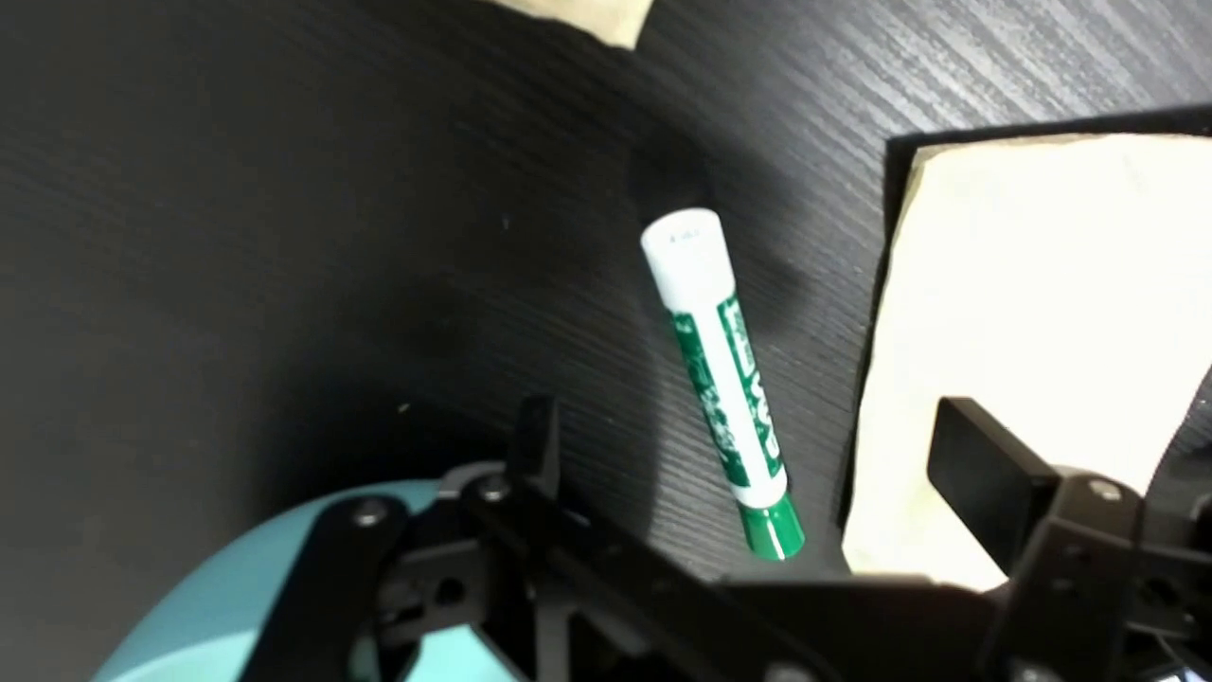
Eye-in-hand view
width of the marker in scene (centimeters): 1.6
